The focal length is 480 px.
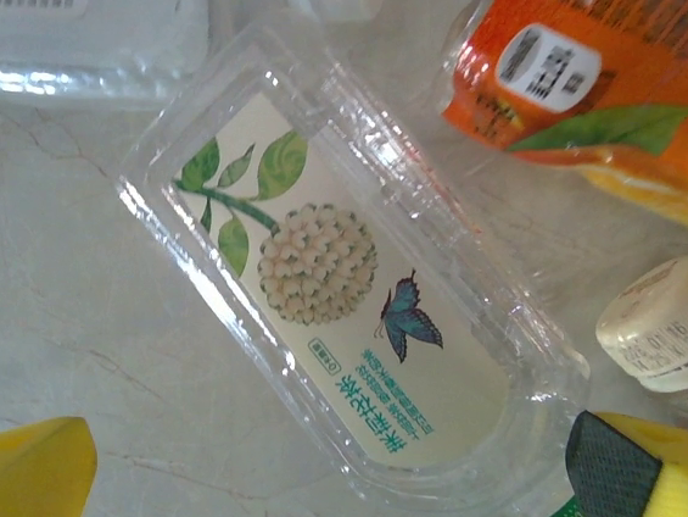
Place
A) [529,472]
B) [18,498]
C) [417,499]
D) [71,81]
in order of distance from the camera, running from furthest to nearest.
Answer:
[417,499]
[529,472]
[71,81]
[18,498]

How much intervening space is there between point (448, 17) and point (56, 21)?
3.84 inches

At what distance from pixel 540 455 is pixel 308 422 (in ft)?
0.234

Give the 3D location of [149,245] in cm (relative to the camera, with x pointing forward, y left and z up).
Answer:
(16.0, 6.6, 0.4)

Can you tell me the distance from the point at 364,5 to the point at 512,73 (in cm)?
6.9

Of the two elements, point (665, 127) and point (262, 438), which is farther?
point (262, 438)

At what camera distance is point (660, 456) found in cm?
7.3

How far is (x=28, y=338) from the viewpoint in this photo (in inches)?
6.95

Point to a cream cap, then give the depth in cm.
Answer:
(664, 327), 11.0 cm

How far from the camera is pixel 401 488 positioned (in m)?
0.157

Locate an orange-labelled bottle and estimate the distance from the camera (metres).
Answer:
(597,76), 0.078 metres

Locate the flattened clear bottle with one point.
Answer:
[341,295]

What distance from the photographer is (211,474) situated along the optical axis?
17.1 cm

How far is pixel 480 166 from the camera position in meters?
0.137

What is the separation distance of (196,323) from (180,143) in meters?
0.060

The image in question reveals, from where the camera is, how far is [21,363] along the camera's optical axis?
179 millimetres

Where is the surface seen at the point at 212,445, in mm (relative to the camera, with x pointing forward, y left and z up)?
(169, 47, -67)

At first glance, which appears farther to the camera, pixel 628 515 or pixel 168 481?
pixel 168 481

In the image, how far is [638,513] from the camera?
0.077 m

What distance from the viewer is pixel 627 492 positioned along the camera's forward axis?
7.9 centimetres
